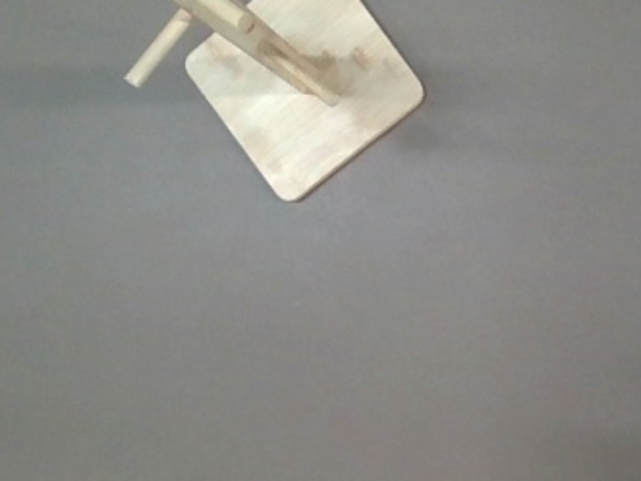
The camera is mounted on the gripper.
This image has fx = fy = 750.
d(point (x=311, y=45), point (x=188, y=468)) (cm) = 41.0
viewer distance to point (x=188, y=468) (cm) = 72.8
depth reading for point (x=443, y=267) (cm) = 66.6
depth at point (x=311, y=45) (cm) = 69.3
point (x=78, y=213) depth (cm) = 76.1
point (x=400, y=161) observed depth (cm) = 67.8
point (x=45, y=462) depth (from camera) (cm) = 76.8
